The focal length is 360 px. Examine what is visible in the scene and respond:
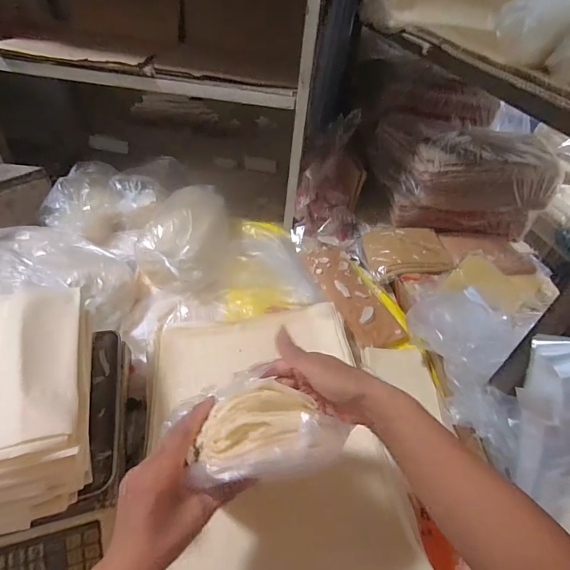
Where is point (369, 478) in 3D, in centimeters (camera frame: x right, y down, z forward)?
(11.9, 26.5, 49.4)

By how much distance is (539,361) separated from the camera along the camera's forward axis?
14.94 inches

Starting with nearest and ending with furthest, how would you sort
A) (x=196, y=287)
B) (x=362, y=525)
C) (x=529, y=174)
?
(x=362, y=525), (x=196, y=287), (x=529, y=174)

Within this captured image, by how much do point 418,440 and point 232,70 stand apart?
108.6 centimetres

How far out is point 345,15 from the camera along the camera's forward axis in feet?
3.352

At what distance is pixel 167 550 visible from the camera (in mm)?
287

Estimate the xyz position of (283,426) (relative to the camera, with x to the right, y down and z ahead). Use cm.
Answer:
(0.0, 12.7, 32.6)

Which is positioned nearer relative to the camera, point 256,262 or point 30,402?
point 30,402

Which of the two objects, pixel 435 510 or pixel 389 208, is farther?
pixel 389 208

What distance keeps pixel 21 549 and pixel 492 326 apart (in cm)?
68.1

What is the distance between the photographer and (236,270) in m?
0.797

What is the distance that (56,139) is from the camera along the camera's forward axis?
1.200m

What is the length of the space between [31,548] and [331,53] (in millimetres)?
1319

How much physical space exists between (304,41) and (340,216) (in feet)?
1.324

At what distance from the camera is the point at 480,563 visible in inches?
10.93

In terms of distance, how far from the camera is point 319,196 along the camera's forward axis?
964mm

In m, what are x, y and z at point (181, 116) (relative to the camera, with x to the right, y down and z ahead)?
(-0.362, -0.602, 1.253)

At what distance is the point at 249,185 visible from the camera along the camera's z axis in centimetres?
119.4

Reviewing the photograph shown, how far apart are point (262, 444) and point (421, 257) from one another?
66.5 cm

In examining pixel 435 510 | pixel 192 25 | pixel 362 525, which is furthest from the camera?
pixel 192 25

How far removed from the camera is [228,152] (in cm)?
130.5

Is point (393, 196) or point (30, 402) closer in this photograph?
point (30, 402)

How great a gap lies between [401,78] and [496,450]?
3.232 ft
